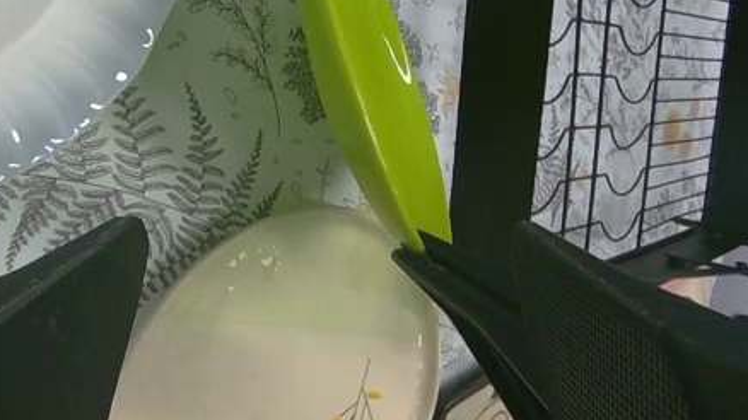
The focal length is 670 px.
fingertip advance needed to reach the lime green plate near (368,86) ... 0.06 meters.
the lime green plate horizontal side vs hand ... Right.
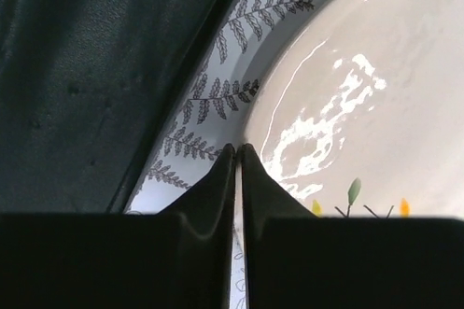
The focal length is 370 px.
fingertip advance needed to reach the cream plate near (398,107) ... 0.02 meters.
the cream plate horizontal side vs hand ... Right.
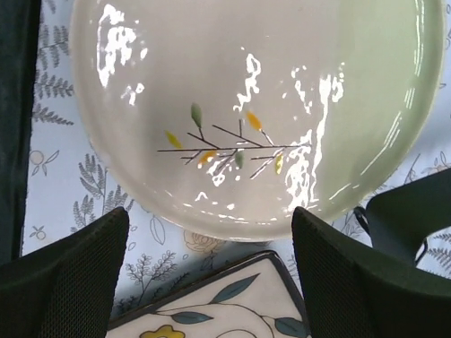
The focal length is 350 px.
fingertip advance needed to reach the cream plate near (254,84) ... 0.09 meters.
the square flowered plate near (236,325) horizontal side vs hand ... Right.
